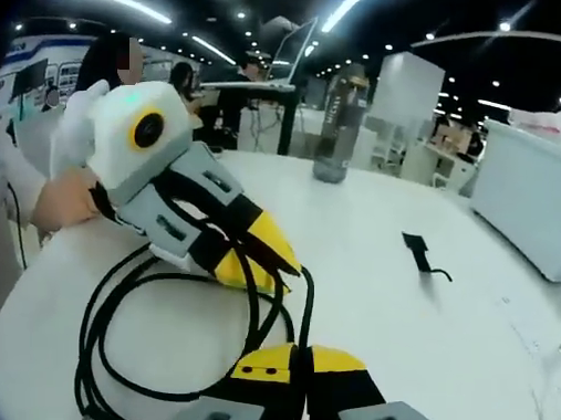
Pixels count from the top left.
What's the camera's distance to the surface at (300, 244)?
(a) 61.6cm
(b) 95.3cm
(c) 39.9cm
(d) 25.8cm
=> d
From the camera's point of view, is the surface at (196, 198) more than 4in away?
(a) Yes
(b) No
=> a
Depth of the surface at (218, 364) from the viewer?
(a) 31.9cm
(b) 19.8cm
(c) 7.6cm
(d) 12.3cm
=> d
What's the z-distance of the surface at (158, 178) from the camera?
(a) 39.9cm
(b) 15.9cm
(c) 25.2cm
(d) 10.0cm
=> b
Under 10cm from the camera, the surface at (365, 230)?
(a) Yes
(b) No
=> b
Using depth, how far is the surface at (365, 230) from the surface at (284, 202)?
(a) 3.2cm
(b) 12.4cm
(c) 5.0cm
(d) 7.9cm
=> b
